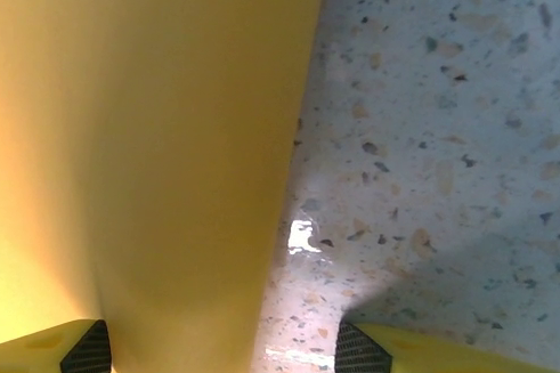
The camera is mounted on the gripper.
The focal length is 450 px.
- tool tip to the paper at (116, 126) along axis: 1.4 centimeters
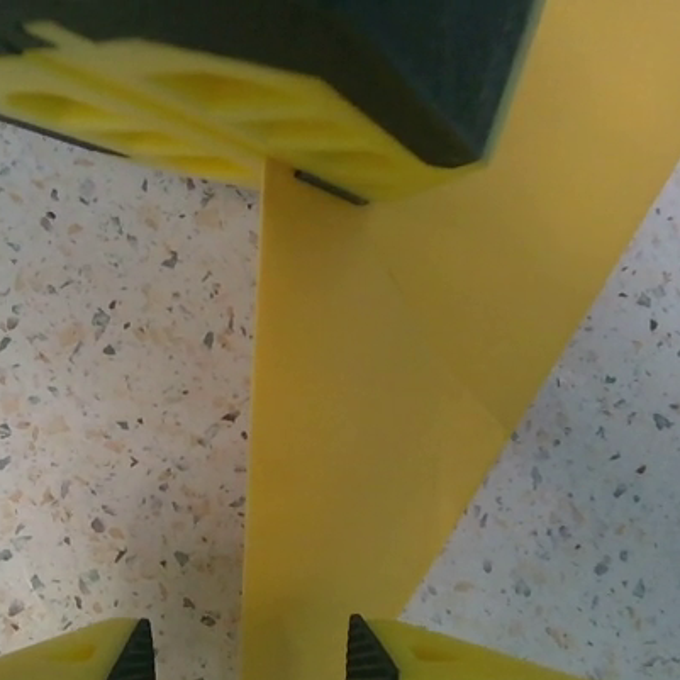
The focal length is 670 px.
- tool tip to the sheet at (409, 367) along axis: 5.6 centimeters
